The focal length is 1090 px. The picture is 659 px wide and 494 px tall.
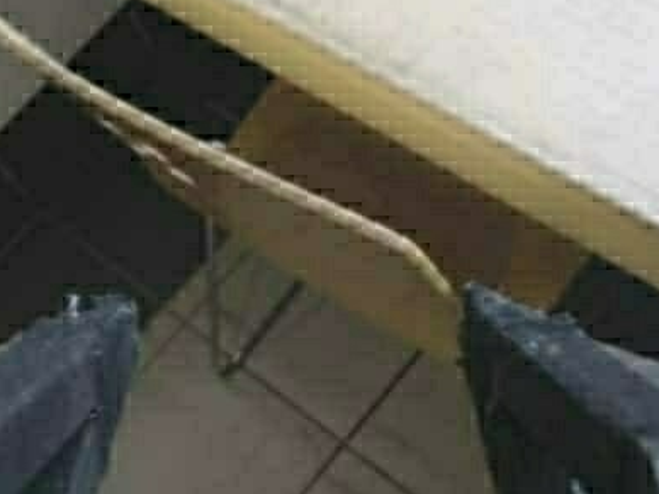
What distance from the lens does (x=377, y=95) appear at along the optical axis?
623 mm

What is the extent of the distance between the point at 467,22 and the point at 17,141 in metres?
0.936

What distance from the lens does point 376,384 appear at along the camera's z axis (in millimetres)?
1298

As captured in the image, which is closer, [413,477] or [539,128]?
[539,128]

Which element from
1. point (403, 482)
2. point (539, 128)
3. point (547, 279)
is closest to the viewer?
point (539, 128)

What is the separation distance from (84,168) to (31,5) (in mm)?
285

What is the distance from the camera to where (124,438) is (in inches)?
52.61

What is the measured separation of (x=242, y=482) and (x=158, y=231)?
0.366 metres

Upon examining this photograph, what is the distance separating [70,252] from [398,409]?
1.649 ft

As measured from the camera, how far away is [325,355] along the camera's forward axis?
1.327 meters

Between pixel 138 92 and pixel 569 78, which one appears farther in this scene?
pixel 138 92

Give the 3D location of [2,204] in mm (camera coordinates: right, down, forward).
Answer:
(-439, -57, 1472)

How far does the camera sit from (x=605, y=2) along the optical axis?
62.1 centimetres

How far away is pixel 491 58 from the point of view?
2.033 feet

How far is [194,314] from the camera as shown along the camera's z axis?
1393mm

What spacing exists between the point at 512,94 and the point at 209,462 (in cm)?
81.5

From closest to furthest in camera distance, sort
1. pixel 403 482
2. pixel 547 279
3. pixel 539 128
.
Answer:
pixel 539 128 < pixel 547 279 < pixel 403 482

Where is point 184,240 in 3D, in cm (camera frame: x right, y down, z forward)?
(-19.1, -0.9, 144.1)

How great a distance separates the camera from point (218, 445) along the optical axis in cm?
131.0

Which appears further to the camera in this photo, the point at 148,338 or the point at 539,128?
the point at 148,338

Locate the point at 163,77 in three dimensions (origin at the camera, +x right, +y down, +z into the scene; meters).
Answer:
(-0.236, -0.243, 1.563)

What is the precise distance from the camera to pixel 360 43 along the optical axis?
65.2 cm

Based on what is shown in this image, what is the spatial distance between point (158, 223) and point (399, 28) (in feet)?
2.823
